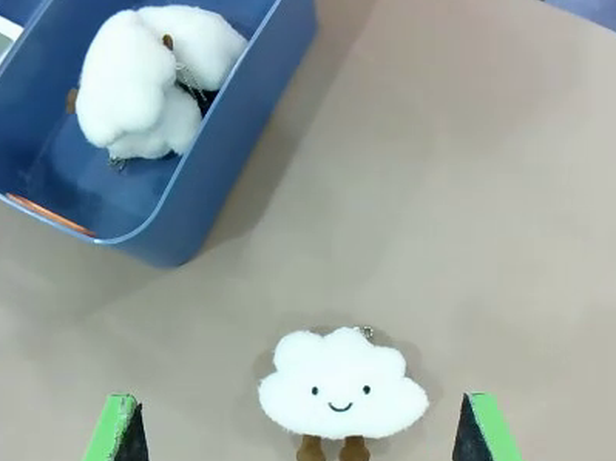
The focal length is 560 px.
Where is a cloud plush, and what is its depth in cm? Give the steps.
Pixel: (343, 386)
Edges: (284, 428), (398, 351)
Apparent size = sqrt((398 - 284)^2 + (428 - 351)^2) = 138 px
Real size: about 8.6 cm
Depth = focal length * real size / apparent size = 560 * 8.6 / 138 = 34.9 cm
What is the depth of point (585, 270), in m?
0.358
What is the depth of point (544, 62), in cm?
40.1
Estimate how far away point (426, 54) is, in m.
0.423
